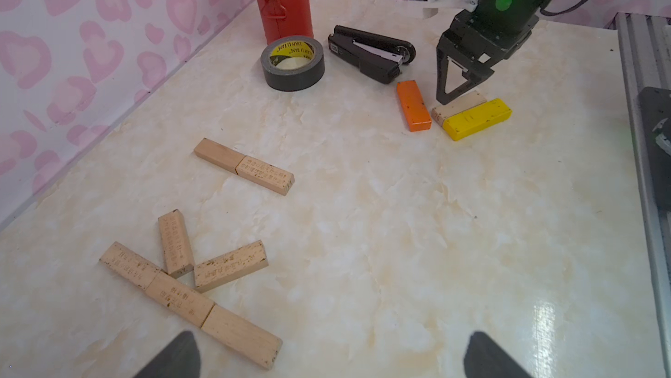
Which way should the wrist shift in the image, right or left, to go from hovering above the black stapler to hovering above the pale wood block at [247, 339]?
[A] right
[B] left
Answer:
[B]
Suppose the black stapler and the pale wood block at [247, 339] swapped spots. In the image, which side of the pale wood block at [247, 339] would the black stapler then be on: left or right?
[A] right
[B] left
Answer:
[B]
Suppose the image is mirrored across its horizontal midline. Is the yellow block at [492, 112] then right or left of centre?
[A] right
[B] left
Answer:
[A]
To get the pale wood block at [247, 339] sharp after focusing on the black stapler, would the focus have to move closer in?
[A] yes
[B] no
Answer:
[A]
